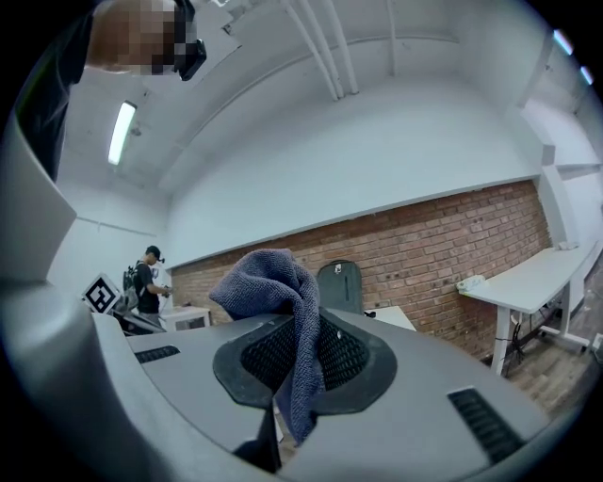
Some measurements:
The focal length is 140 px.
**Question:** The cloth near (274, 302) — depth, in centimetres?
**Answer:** around 9.4 cm

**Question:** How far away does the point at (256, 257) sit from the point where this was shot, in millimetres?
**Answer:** around 106 mm

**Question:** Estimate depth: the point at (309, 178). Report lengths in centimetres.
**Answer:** around 110.6 cm

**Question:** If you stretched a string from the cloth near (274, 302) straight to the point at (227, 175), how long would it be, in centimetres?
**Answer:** around 201.7 cm

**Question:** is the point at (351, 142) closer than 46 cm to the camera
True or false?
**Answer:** false

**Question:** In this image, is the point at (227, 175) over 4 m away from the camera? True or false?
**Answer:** false

